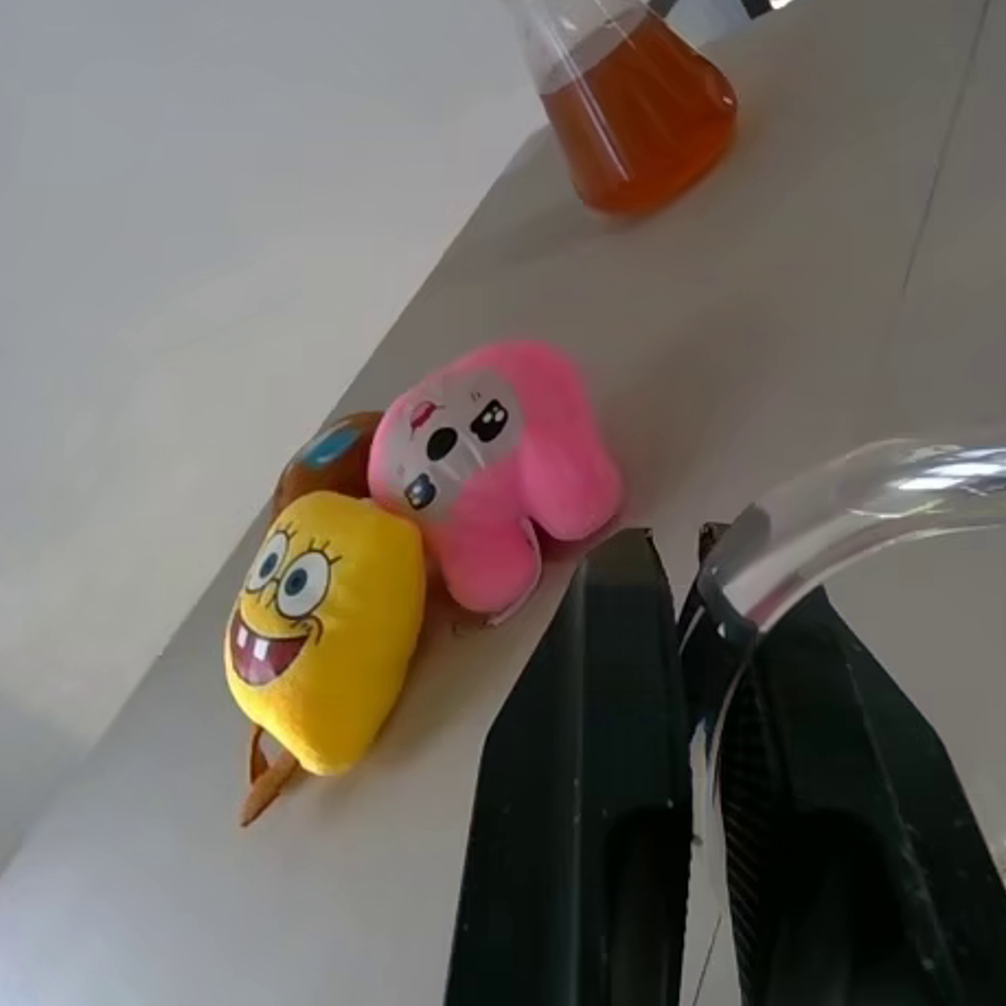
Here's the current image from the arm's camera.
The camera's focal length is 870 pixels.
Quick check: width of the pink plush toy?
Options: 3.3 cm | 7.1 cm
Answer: 7.1 cm
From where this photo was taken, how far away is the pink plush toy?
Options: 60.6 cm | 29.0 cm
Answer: 29.0 cm
